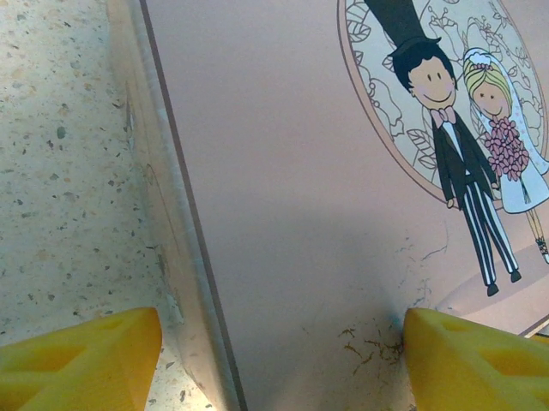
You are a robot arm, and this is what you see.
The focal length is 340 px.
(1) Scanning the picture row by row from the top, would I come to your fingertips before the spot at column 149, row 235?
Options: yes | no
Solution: no
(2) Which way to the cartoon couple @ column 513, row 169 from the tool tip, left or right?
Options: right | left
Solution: right
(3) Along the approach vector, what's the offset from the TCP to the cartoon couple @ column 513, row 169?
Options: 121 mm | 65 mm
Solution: 65 mm
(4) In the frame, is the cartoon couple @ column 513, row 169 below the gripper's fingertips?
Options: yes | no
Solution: no
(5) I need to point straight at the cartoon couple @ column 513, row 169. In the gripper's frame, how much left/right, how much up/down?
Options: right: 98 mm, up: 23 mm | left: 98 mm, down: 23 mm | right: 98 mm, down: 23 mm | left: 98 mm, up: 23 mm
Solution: right: 98 mm, up: 23 mm
